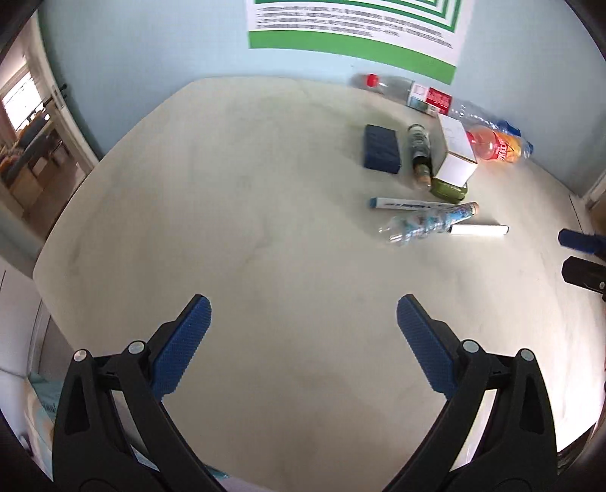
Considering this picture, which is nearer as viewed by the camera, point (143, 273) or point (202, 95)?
point (143, 273)

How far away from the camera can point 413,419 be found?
145 mm

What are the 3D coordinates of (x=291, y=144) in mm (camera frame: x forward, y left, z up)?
(326, 18, 136)

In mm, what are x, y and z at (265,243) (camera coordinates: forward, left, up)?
(240, 40, -7)

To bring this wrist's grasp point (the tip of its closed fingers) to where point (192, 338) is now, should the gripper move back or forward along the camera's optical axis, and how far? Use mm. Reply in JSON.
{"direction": "back", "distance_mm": 44}

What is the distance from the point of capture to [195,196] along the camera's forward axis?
0.905ft

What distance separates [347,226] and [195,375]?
0.713 ft

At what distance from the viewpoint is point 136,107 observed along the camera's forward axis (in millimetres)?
689

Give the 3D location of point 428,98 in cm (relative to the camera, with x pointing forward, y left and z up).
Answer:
(35.5, -24.5, 27.3)

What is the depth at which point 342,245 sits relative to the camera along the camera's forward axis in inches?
9.40

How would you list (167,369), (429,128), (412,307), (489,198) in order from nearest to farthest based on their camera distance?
(167,369)
(412,307)
(489,198)
(429,128)

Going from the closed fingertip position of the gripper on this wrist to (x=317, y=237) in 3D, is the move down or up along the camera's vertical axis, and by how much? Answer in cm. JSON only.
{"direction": "up", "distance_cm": 3.4}

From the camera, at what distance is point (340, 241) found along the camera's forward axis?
24.1 cm

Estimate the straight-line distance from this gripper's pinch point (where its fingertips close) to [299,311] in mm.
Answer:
81

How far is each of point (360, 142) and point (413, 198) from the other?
0.123 m

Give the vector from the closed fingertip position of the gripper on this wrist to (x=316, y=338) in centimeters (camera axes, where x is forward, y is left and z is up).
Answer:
(6.1, -1.1, -5.4)

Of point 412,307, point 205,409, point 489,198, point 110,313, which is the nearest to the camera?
point 412,307

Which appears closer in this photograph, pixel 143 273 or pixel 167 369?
pixel 167 369

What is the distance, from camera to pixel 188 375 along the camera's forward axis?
0.554ft

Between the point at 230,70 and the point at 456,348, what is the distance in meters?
0.710

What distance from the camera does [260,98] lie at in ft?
1.359

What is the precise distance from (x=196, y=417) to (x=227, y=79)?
2.236ft

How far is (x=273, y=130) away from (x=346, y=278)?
261mm

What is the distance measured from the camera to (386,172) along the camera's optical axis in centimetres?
29.6

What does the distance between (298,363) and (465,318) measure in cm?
17.7

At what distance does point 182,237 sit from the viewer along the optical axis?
0.244 meters

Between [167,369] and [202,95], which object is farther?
[202,95]
